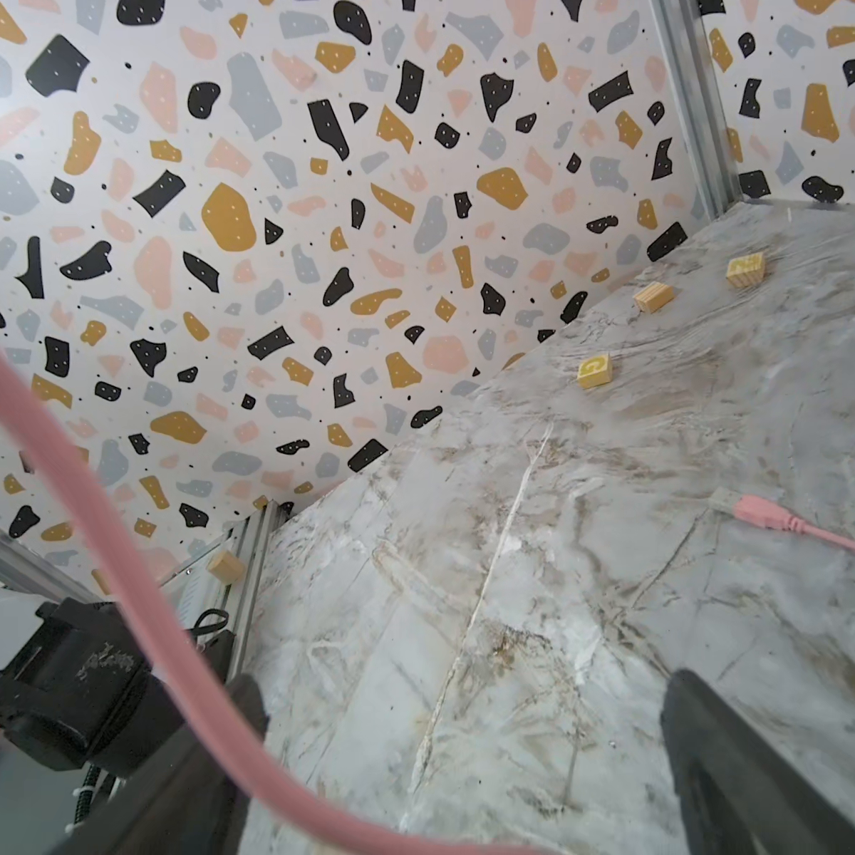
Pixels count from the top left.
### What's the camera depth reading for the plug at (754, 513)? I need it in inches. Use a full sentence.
The distance between the lens and the plug at (754, 513) is 11.1 inches.

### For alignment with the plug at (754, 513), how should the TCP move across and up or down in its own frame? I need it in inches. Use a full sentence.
In the end effector's frame, pointing the fingers straight at the plug at (754, 513) calls for a shift of 6.8 inches to the right and 3.3 inches down.

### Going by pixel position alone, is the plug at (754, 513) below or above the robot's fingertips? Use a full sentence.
The plug at (754, 513) appears above the robot's fingertips in the frame.

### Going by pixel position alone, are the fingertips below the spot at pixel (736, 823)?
No.

